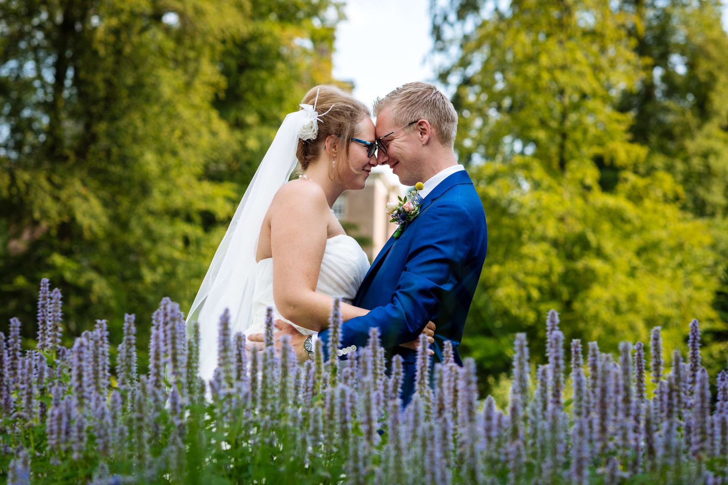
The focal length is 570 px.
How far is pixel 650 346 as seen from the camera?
2438 mm

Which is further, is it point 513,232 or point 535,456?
point 513,232

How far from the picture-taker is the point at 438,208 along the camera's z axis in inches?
140

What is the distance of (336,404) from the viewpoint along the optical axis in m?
1.88

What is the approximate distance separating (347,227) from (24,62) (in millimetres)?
10157

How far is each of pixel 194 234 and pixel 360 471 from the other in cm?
1588

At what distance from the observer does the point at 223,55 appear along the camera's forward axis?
22.6 m

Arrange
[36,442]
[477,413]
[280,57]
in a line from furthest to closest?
[280,57]
[36,442]
[477,413]

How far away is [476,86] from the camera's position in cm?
1465

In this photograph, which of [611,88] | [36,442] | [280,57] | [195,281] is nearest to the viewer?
[36,442]

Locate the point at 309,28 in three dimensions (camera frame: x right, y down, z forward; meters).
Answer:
(-2.35, -9.34, 24.84)

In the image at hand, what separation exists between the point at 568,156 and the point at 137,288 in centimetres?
1129

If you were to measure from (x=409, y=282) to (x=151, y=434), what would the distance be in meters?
1.67

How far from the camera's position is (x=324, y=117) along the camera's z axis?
13.7 ft

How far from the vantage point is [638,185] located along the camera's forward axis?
47.6ft

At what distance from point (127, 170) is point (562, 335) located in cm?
1545

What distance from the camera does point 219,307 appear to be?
4.34 meters

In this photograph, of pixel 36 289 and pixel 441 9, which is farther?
pixel 441 9

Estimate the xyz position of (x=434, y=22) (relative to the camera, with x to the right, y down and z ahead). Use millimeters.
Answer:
(2068, -6460, 16766)

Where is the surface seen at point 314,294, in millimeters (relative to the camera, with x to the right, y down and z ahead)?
(-300, 321, 3482)

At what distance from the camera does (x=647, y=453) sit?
1.92 meters

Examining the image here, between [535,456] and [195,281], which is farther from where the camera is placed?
[195,281]

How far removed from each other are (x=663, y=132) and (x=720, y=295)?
35.6 feet
